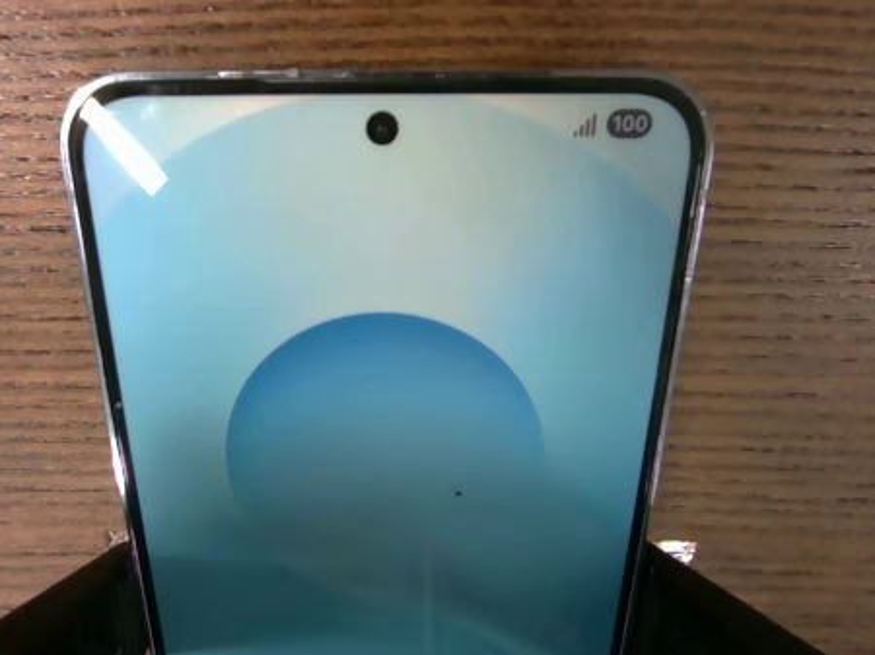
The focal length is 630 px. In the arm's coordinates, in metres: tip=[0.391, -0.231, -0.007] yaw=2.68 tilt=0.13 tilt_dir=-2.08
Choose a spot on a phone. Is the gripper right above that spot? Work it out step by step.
Phone: at (391, 245)
Going straight down, the gripper lands at: (383, 574)
Offset right in the picture: about 0.001 m
Offset up in the picture: about 0.052 m
Picture right, in the arm's axes = (cos(yaw), sin(yaw)) = (cos(2.68), sin(2.68)) = (-0.895, 0.445)
Picture up, in the arm's axes = (-sin(yaw), cos(yaw)) = (-0.445, -0.895)
Move = offset right * picture right + offset up * picture up = 0.001 * (-0.895, 0.445) + 0.052 * (-0.445, -0.895) = (-0.024, -0.046) m
New position = tip + move = (0.391, -0.231) + (-0.024, -0.046) = (0.367, -0.277) m
Length of the move = sqrt((-0.024)^2 + (-0.046)^2) = 0.052 m
Lined up (within 0.02 m)? 0.052 >= 0.02, so no
